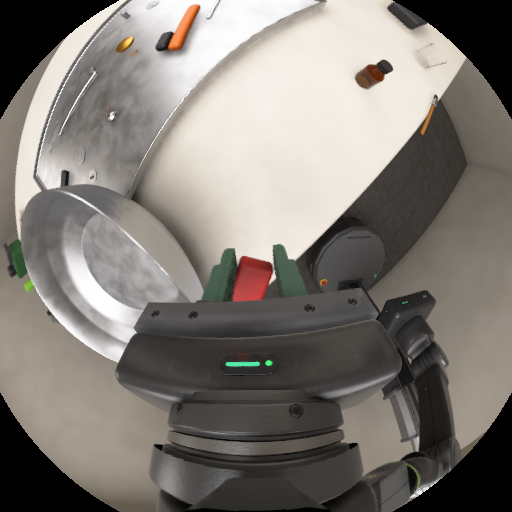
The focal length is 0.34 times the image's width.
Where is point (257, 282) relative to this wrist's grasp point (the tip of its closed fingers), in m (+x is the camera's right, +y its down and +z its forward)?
(0.003, 0.025, -0.006)

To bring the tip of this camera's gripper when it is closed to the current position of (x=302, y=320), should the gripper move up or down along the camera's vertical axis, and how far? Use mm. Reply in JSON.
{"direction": "down", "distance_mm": 26}

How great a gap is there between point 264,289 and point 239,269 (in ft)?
0.103

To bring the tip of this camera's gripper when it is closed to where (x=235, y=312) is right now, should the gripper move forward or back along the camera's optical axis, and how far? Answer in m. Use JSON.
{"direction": "back", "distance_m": 0.093}

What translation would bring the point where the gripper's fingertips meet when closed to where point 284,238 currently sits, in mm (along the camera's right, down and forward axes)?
(62, -37, 206)

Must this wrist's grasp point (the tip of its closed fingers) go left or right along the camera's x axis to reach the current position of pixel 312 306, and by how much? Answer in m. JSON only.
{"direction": "right", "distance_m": 0.025}

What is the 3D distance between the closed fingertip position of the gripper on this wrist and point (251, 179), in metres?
0.209

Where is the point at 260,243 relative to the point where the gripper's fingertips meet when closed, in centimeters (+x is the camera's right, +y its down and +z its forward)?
(1.1, -2.7, 21.2)

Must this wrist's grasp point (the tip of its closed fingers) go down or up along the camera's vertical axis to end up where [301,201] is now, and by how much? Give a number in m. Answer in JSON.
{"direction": "up", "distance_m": 0.109}

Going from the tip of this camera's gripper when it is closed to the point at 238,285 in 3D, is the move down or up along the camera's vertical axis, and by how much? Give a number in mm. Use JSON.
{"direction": "down", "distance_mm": 28}

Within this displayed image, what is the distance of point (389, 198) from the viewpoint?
984 millimetres

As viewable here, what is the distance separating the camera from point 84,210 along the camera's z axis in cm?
26.3

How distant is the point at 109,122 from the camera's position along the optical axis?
0.221m

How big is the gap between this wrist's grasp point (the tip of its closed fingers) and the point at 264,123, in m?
0.265

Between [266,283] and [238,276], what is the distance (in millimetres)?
27

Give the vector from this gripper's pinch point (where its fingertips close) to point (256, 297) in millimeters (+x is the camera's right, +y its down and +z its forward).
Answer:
(2, 41, 3)

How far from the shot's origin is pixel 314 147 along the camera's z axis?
0.278 m

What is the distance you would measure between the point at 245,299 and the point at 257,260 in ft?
0.134

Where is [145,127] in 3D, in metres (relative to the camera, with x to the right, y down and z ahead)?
(-0.233, -0.270, 0.245)

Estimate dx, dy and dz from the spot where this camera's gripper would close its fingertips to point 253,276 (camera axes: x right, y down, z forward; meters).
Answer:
(-0.001, 0.019, -0.009)
